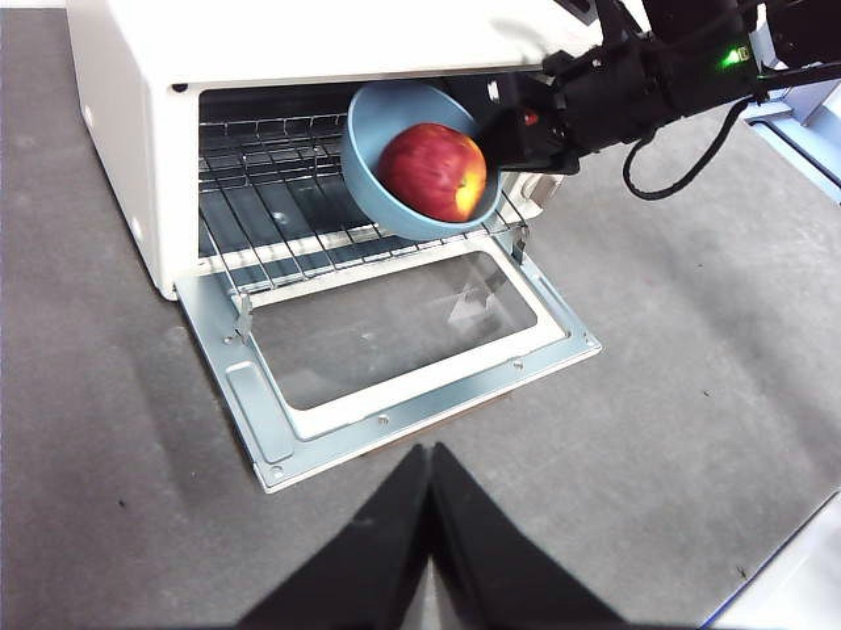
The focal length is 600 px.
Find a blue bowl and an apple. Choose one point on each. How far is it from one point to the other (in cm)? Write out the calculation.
Blue bowl: at (389, 108), depth: about 43.8 cm
Apple: at (430, 167), depth: about 40.5 cm
Difference in the image plane: about 6.0 cm
Depth difference = 43.8 - 40.5 = 3.3 cm
Distance = sqrt(difference in the image plane^2 + depth difference^2) = sqrt(6.0^2 + 3.3^2) = 6.8 cm
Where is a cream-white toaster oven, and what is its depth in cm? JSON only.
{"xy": [346, 334], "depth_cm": 47.8}
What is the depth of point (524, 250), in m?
0.61
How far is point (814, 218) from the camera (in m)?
0.85
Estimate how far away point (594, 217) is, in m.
0.68
